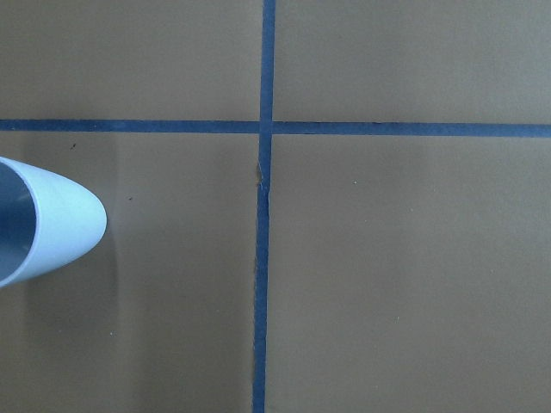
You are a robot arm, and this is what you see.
Compute the depth of the spot at (164, 181) in camera coordinates.
A) 202mm
B) 525mm
C) 845mm
D) 326mm
Answer:
D) 326mm
Which of the spot at (89, 384) or the spot at (39, 193) is the shorter distance from the camera?
A) the spot at (89, 384)
B) the spot at (39, 193)
Answer:
B) the spot at (39, 193)
What's the 3D distance the spot at (256, 224) to the spot at (515, 15)?
A) 264mm
B) 607mm
C) 174mm
D) 400mm
Answer:
A) 264mm
Depth of the spot at (497, 76) from the viewer?
A) 112mm
B) 188mm
C) 314mm
Answer:
C) 314mm
How far is the spot at (39, 193) from the spot at (426, 39)?
A) 298mm
B) 889mm
C) 514mm
Answer:
A) 298mm
